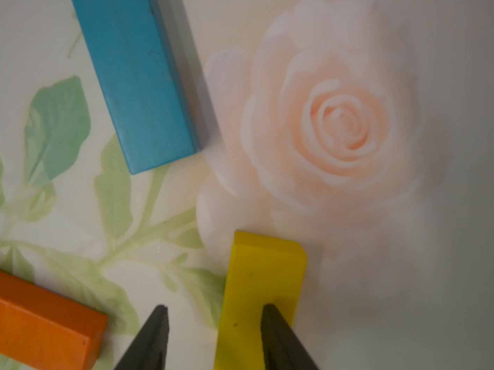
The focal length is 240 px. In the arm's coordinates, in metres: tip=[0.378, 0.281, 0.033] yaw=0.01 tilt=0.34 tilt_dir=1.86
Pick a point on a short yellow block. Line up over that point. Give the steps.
Short yellow block: pixel (263, 272)
Going straight down, the gripper lands at: (218, 301)
Error right in the image ≈ 0.018 m
Error up in the image ≈ 0.013 m
Image right, in the arm's axes = (cos(yaw), sin(yaw)) = (cos(0.01), sin(0.01)) = (1.000, 0.010)
Image up, in the arm's axes = (-sin(yaw), cos(yaw)) = (-0.010, 1.000)
Move = error right · image right + error up · image up = 0.018 · (1.000, 0.010) + 0.013 · (-0.010, 1.000) = (0.018, 0.013) m
New position = tip + move = (0.378, 0.281) + (0.018, 0.013) = (0.396, 0.294) m
Distance to move = √(0.018² + 0.013²) = 0.022 m
Lined up before moving (within 0.02 m)? 0.022 ≥ 0.02, so no
